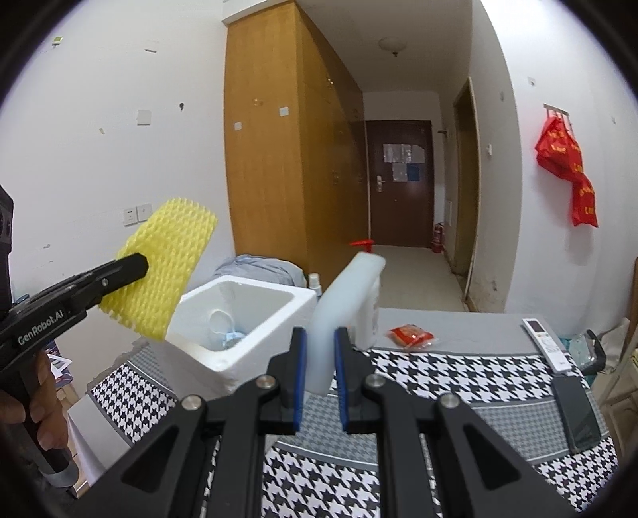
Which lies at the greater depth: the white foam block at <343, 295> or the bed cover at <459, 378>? The bed cover
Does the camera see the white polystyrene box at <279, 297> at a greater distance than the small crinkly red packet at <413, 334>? No
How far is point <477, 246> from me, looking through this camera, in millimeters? 1753 millimeters
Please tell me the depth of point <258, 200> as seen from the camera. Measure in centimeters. 155.3 centimeters
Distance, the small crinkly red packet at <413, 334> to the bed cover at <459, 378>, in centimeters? 12.5 centimeters
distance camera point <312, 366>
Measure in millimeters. 120 millimeters
